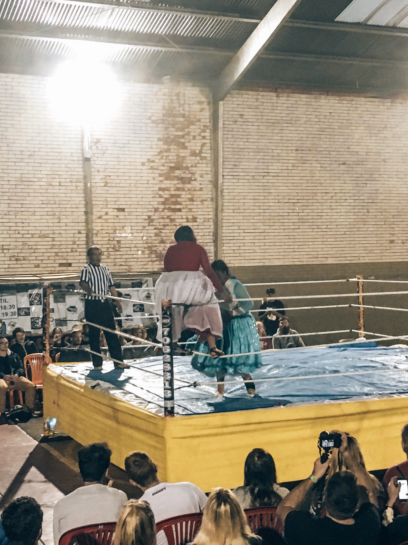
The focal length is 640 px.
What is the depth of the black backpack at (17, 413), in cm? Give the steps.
Edges: (5, 414), (32, 414)
Physical span ≈ 34.1 cm
Span in pixels = 32 − 5 = 27 px
Depth = focal length × physical span / span in pixels = 640 × 34.1 / 27 = 808.3 cm
